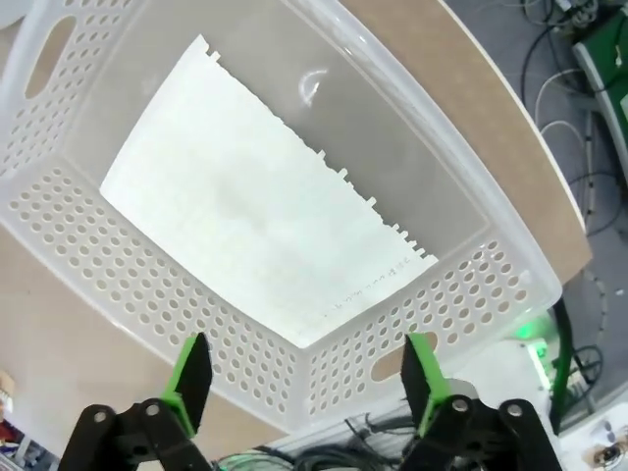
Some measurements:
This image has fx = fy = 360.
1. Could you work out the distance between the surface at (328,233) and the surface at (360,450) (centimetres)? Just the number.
64.3
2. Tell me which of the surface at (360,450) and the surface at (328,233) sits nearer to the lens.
surface at (328,233)
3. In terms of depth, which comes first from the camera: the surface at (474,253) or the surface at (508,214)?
surface at (508,214)
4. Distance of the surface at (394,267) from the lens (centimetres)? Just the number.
24.4
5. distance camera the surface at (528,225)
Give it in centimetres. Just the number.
22.2
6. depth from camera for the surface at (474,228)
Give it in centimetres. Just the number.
22.5
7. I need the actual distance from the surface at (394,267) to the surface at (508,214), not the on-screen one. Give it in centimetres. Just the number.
11.2
